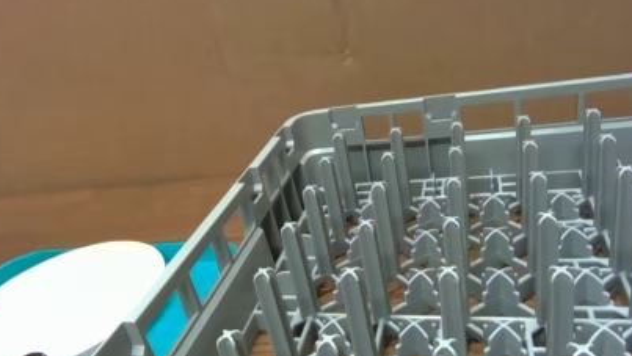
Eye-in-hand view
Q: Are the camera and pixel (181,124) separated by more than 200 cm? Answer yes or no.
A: No
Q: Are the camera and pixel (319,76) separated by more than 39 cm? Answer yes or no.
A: Yes
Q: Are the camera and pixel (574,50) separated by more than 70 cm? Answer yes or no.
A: No
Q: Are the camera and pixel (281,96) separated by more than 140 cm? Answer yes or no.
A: No
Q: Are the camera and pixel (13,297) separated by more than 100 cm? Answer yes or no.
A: No
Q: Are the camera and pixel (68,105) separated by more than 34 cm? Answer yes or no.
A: Yes
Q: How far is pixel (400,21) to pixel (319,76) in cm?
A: 11.0 cm
